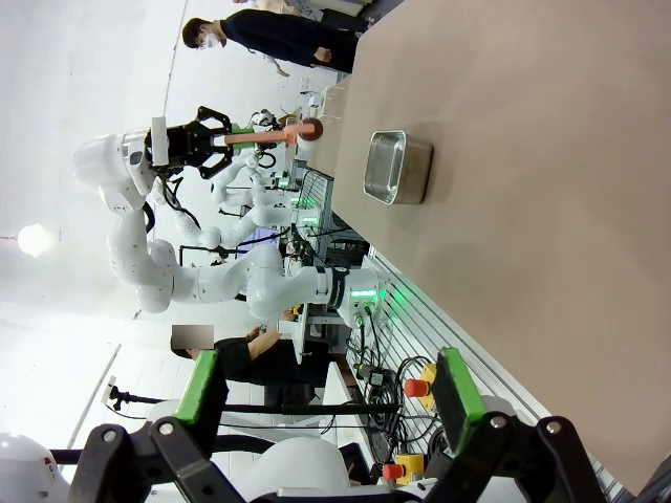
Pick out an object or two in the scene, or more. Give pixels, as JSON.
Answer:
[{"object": "pan", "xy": [399, 165]}]

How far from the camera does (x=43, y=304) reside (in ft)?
13.15

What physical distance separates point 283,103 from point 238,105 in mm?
519

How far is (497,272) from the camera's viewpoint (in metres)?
0.42

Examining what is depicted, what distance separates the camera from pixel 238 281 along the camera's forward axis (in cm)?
104.1

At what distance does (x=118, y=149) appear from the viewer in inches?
22.73

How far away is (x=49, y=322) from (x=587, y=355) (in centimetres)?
518.0

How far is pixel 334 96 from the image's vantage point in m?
2.14

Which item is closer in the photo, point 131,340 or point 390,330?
point 390,330

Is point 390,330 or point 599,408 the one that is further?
point 390,330

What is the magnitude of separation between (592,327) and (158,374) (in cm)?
403.8

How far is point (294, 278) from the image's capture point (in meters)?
1.07

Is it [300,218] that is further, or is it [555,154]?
[300,218]

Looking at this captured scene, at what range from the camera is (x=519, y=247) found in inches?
15.36

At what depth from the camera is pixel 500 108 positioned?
43.0 centimetres

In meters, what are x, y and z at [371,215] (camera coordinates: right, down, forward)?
(0.081, -0.100, 0.872)

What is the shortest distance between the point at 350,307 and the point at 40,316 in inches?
183.67

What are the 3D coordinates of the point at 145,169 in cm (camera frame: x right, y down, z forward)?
(-32.0, -14.9, 56.7)
